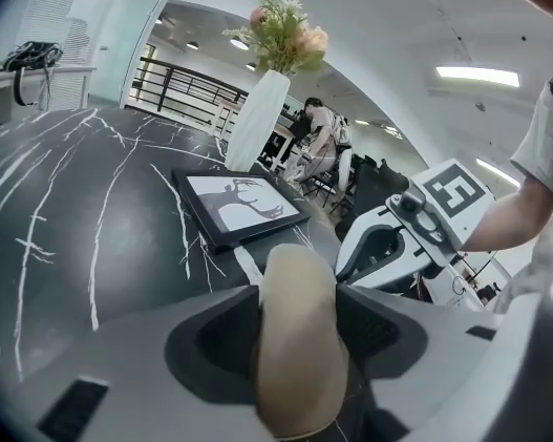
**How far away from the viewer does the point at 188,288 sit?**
5.1 in

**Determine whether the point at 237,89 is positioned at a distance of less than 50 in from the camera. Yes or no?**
no

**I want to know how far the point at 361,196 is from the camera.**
41.6 in

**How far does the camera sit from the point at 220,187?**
9.7 in

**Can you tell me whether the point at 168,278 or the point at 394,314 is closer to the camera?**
the point at 394,314

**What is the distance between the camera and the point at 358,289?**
3.2 in

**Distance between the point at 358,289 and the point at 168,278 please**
5.9 in

